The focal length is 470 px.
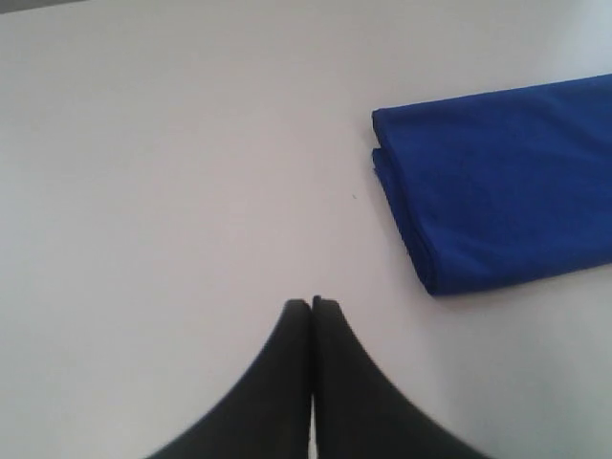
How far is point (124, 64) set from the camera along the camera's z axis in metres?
0.543

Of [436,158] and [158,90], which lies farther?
[158,90]

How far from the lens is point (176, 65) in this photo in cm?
53.9

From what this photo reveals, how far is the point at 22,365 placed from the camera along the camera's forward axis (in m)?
0.347

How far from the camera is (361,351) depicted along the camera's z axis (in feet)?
0.290

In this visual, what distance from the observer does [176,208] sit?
1.390ft

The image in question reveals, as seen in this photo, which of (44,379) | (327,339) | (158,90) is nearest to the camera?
(327,339)

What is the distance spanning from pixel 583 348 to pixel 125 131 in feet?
1.458

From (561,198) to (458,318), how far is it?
0.470ft

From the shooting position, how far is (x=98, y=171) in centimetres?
45.2

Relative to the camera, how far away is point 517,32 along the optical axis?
1.806 ft

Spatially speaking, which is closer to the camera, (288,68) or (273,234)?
(273,234)

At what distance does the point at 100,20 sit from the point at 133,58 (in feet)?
0.317

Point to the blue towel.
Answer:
[502,191]

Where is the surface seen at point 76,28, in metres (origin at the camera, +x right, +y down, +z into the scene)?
(-0.281, -0.223, 0.587)

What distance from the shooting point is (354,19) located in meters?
0.575

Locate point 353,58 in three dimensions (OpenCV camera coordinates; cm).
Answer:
(5.6, -17.0, 53.5)

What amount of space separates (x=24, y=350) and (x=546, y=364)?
1.246ft
